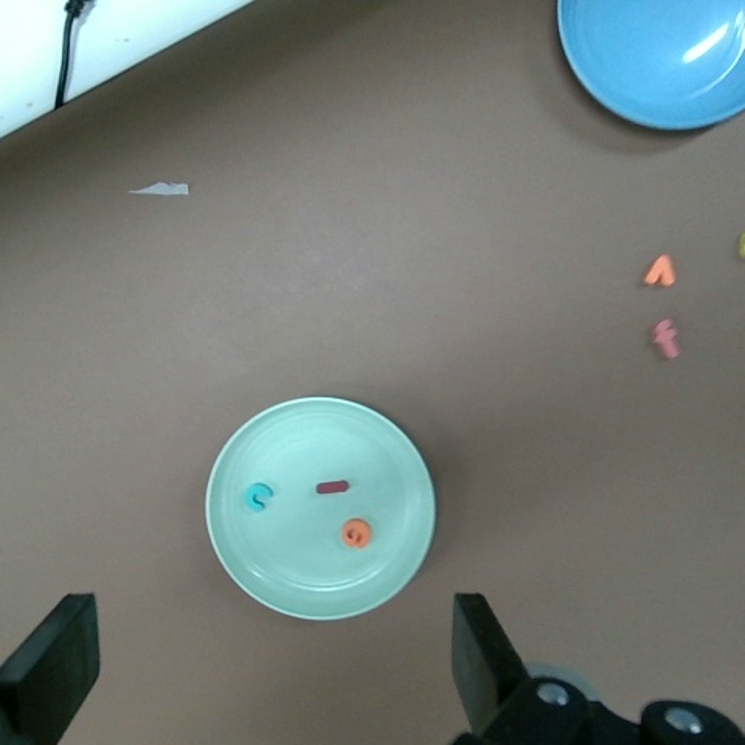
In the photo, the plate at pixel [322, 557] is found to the right of the gripper.
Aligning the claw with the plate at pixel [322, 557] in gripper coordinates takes 16 millimetres right and 130 millimetres down.
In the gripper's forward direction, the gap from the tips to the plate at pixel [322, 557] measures 365 millimetres.
